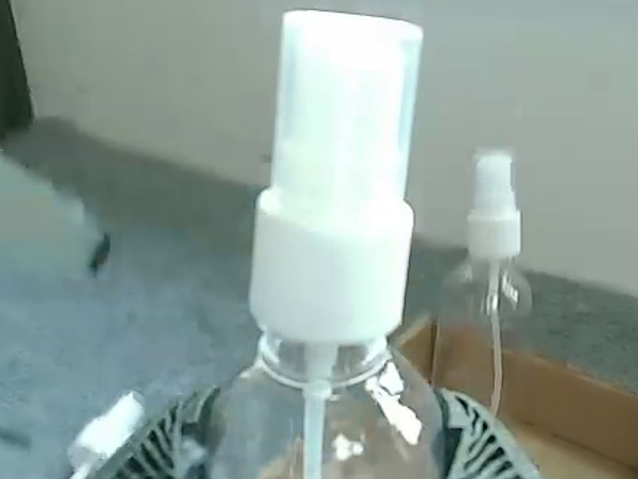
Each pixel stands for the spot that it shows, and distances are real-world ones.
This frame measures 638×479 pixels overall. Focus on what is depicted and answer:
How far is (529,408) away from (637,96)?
0.685 feet

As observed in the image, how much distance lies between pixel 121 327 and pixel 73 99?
373 millimetres

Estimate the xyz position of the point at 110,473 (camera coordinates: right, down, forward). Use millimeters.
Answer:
(-30, 34, 94)

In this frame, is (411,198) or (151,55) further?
(151,55)

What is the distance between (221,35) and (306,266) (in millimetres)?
516

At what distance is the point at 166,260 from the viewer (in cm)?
49.2

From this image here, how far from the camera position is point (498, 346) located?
11.46 inches

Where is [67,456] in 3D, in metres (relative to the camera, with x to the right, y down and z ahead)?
(-0.124, 0.107, 0.324)

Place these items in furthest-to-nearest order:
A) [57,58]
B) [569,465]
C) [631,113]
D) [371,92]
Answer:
[57,58] → [631,113] → [569,465] → [371,92]

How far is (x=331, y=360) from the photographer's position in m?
0.097

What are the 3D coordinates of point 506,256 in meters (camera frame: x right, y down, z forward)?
(0.080, 0.007, 0.274)

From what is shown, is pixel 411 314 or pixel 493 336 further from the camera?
pixel 411 314

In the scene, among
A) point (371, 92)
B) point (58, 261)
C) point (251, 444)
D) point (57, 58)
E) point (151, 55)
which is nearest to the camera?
point (371, 92)

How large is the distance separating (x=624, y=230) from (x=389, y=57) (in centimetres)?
40.8

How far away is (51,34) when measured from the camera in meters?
0.685

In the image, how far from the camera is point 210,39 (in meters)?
0.576

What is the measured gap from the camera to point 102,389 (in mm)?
366

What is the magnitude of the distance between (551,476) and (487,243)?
12.5 cm

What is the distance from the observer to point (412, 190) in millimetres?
519

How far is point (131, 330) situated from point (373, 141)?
0.360 m

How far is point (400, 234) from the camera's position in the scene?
9.2cm

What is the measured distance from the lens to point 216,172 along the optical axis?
0.631 meters

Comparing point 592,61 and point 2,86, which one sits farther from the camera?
point 2,86
